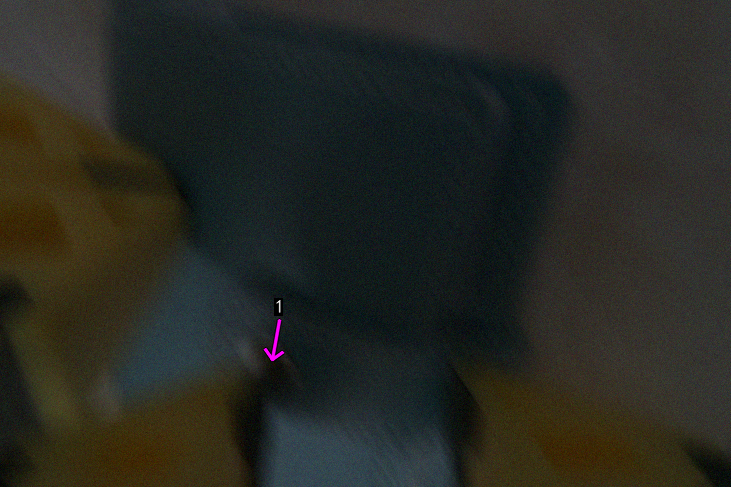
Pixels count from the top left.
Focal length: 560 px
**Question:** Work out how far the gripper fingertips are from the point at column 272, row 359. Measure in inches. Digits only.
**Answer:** 0.6

